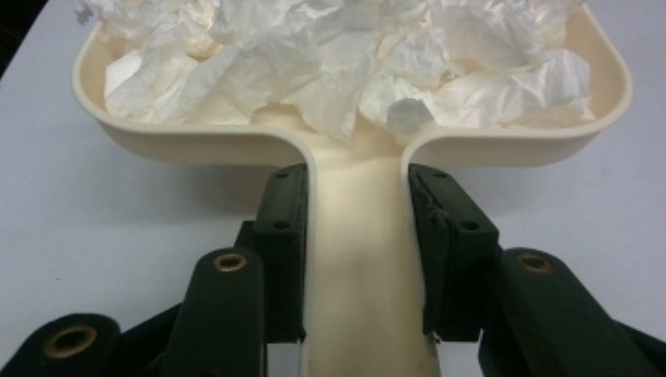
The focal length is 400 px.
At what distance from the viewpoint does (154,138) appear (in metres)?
0.095

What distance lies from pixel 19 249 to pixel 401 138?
0.540 ft

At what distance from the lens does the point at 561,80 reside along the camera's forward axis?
0.383 feet

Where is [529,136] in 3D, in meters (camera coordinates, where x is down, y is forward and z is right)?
(-0.013, 0.099, 0.048)

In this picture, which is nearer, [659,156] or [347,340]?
[347,340]

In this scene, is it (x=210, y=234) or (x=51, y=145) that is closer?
(x=210, y=234)

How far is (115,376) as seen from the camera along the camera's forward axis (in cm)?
5.4

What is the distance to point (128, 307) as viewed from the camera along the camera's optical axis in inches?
5.89

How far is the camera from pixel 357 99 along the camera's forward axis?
4.68 inches

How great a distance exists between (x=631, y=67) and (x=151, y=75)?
308 millimetres

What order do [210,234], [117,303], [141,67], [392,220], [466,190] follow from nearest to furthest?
[392,220]
[141,67]
[117,303]
[210,234]
[466,190]

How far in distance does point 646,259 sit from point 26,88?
1.102ft

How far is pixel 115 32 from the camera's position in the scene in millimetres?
124

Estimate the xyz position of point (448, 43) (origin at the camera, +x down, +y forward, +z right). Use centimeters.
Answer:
(-4.8, 13.5, 3.8)

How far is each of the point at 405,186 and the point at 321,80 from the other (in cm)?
4.8

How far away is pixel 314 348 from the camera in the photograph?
8.3cm

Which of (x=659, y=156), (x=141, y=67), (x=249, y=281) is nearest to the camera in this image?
(x=249, y=281)

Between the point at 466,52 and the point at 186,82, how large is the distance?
0.295ft

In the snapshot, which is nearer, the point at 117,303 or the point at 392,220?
the point at 392,220

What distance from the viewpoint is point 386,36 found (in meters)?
0.133

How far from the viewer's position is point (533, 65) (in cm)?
12.5

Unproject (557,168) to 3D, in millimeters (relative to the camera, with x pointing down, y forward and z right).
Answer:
(-10, 208, 114)

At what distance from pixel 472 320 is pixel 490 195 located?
0.129 m
